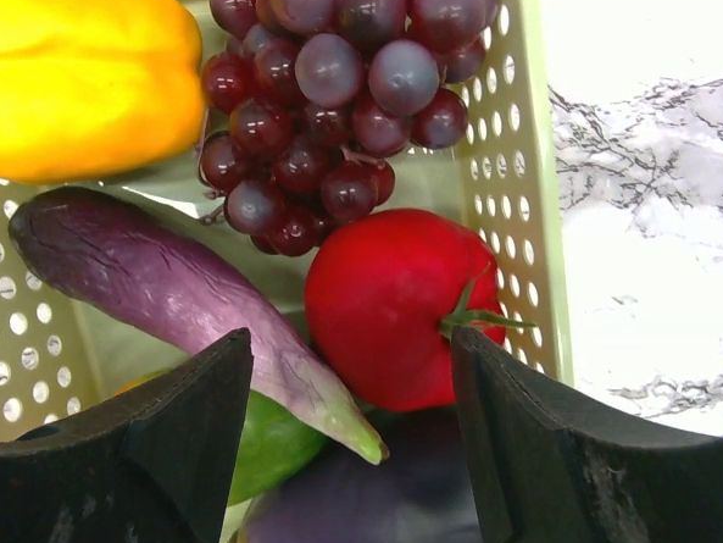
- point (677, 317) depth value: 0.242 meters.
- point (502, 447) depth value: 0.093 meters.
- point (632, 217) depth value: 0.232 meters.
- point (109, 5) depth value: 0.153 meters.
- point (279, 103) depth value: 0.159 meters.
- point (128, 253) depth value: 0.176 meters.
